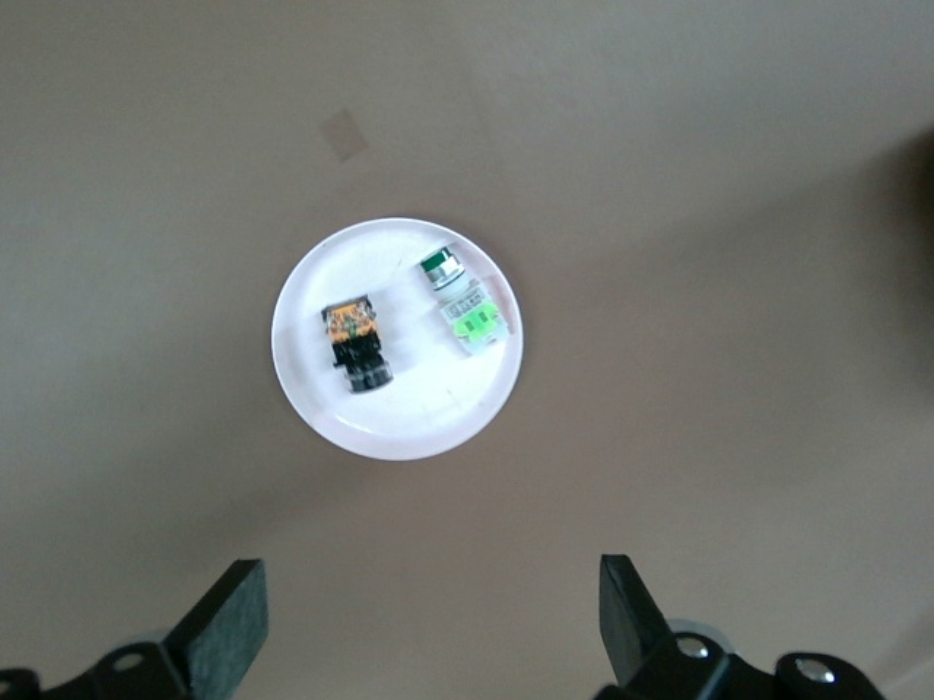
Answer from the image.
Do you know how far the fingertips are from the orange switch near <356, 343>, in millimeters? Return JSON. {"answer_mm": 264}
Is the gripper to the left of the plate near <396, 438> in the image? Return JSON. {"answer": false}
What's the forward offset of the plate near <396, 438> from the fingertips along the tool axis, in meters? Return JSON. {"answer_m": 0.288}
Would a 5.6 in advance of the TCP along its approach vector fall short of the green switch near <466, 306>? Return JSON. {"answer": true}
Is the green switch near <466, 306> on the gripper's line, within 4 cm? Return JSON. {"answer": false}
